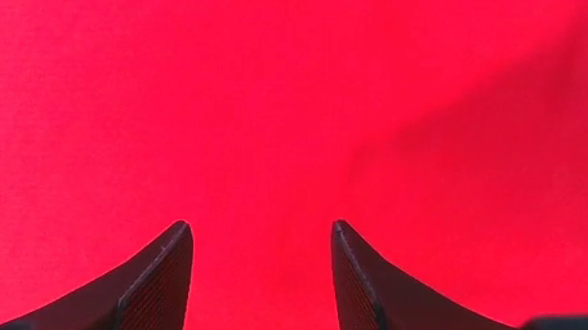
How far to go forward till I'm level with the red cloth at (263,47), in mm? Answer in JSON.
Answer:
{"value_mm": 110}
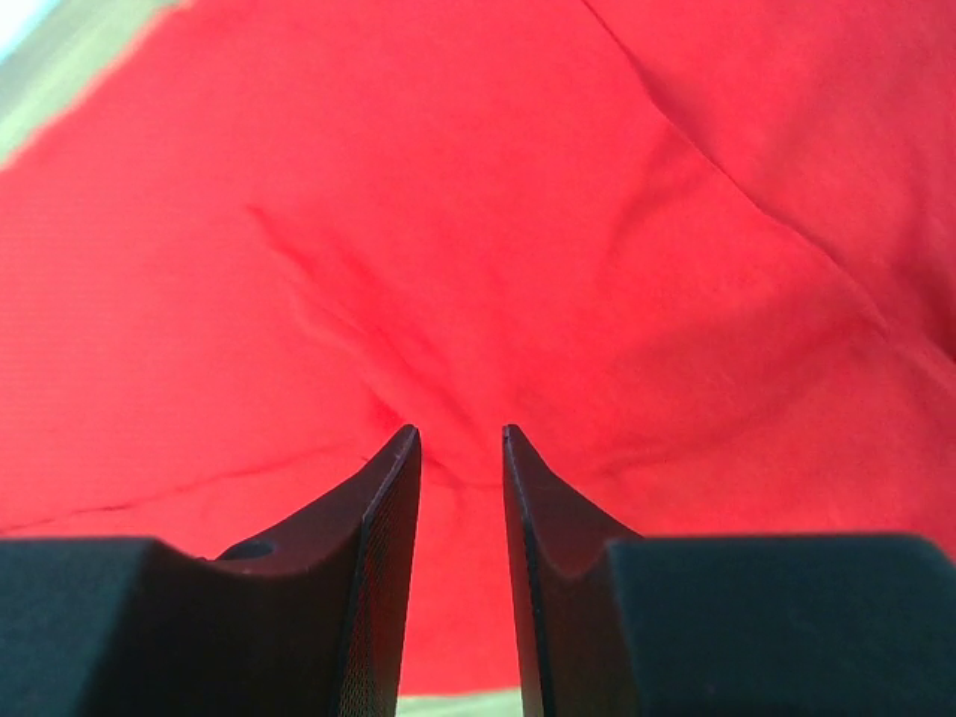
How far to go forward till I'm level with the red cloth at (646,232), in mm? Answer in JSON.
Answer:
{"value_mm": 87}
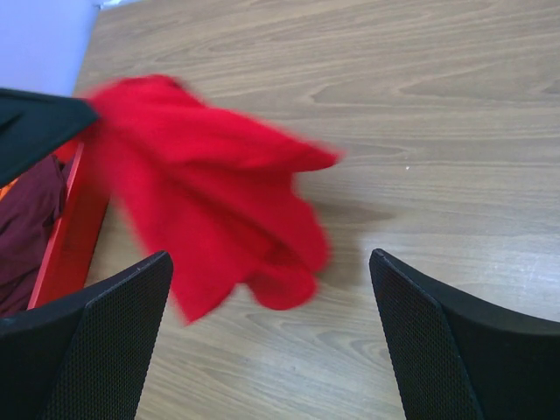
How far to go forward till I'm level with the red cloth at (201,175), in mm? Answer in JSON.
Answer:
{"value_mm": 82}
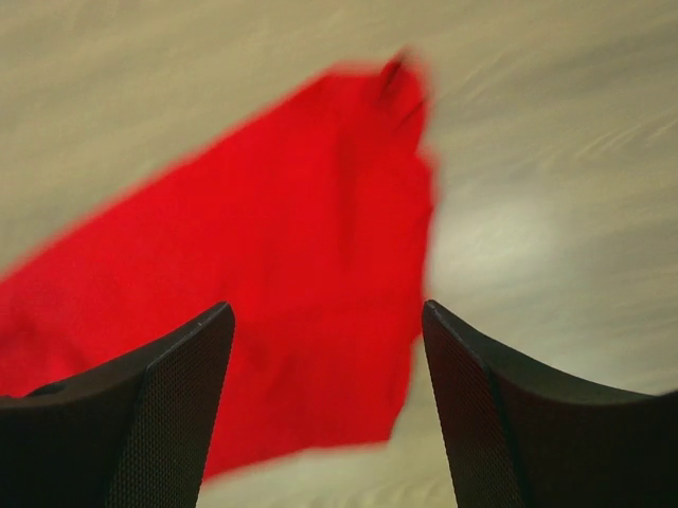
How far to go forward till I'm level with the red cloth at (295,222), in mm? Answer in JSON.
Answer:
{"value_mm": 149}
